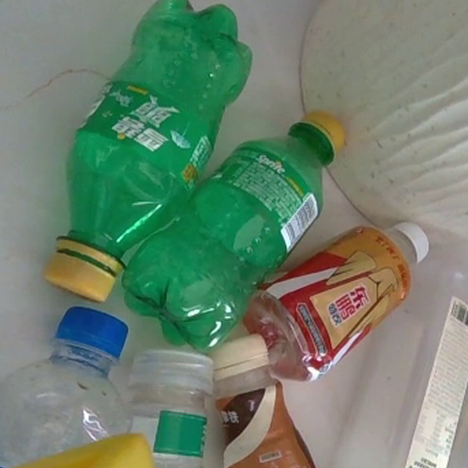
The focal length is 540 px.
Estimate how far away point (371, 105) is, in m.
0.321
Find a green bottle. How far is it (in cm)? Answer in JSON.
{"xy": [142, 149], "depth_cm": 24.2}
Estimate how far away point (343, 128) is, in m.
0.344
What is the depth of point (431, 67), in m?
0.278
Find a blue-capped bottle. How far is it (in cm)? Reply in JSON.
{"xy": [55, 405], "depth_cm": 21.7}
